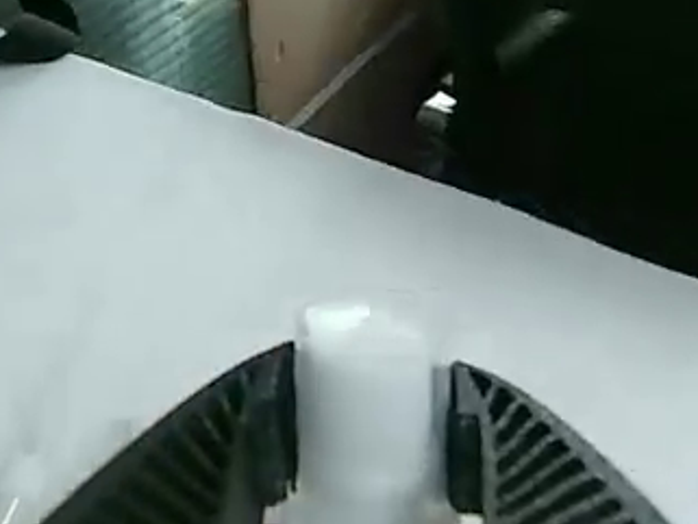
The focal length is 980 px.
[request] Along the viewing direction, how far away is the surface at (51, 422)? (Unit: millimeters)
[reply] 486 mm.
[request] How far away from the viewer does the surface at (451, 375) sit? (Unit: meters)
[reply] 0.135 m.
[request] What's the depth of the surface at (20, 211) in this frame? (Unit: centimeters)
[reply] 60.9 cm.
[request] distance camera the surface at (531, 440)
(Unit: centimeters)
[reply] 11.4 cm.
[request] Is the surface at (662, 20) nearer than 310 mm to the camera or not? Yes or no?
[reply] No.
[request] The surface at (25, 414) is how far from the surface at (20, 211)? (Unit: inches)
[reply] 6.4 in.
